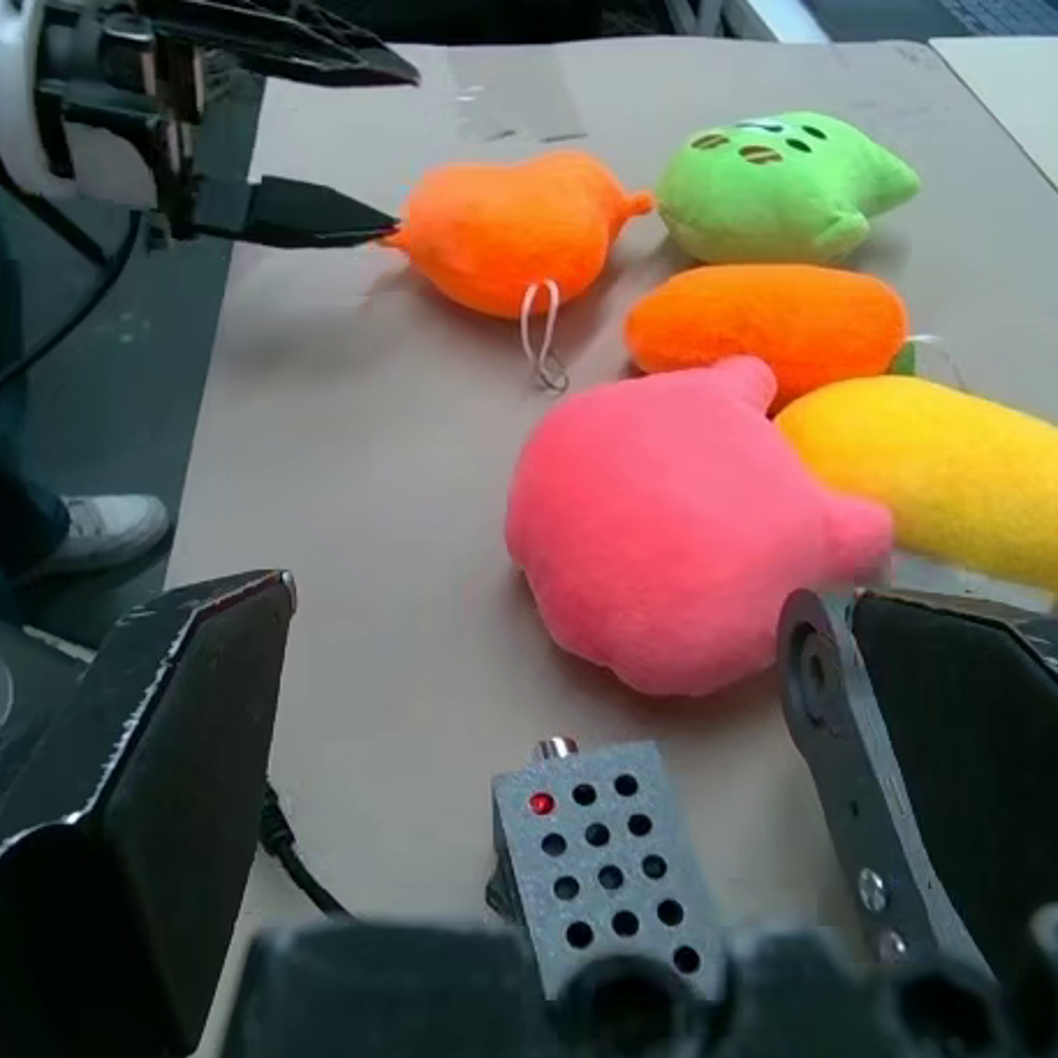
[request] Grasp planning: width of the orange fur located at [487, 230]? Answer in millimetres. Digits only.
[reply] 74
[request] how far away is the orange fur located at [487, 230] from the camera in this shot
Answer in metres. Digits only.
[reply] 0.342
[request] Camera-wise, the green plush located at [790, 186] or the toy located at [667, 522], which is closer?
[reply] toy
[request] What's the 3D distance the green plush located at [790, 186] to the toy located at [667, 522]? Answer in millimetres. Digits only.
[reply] 191
